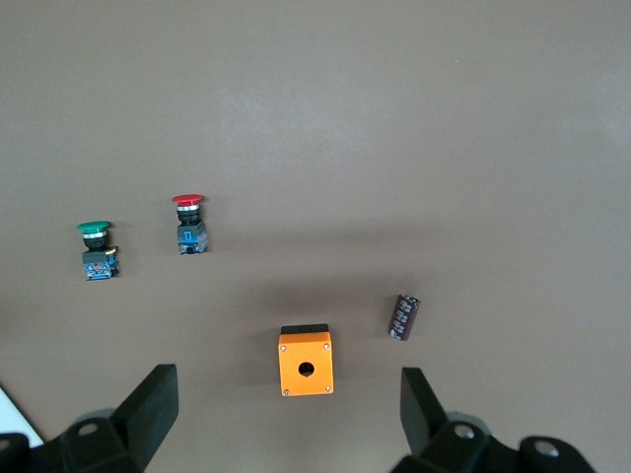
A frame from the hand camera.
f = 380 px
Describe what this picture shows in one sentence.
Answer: Two push-button switches, one with a green cap and one with a red cap, lie on a plain greyish surface with an orange box with a hole and a small dark cylindrical part, while black gripper fingers show at the bottom.
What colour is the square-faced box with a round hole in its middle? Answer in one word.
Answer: Orange
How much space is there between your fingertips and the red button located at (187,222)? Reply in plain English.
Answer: It measures 0.392 metres.
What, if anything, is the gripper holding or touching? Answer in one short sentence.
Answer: The gripper isn't holding or touching any object.
